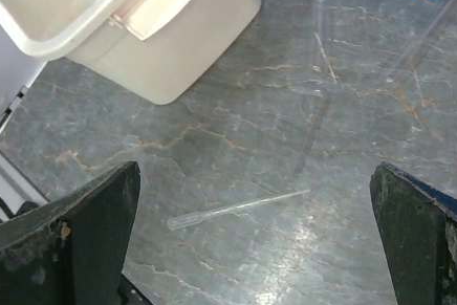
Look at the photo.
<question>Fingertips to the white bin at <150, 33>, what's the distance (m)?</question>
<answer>The gap is 0.231 m.</answer>
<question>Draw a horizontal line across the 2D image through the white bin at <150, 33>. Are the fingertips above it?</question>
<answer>No.</answer>
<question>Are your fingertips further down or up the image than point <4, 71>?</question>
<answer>In the image, the fingertips appear further down.</answer>
